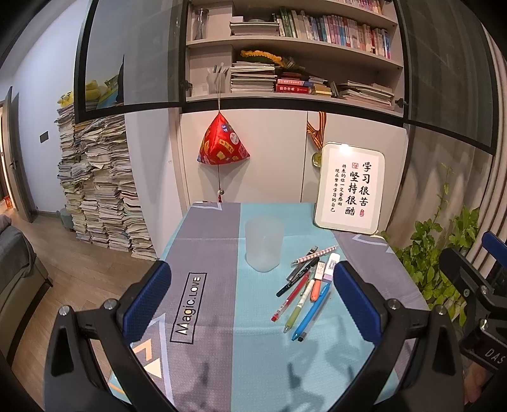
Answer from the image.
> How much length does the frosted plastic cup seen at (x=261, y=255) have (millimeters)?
114 millimeters
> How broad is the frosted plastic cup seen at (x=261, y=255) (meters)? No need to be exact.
0.07 meters
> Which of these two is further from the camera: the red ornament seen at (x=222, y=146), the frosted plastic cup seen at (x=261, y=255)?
the red ornament
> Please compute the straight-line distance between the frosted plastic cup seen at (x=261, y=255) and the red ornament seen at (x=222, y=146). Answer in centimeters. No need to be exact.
42 centimeters
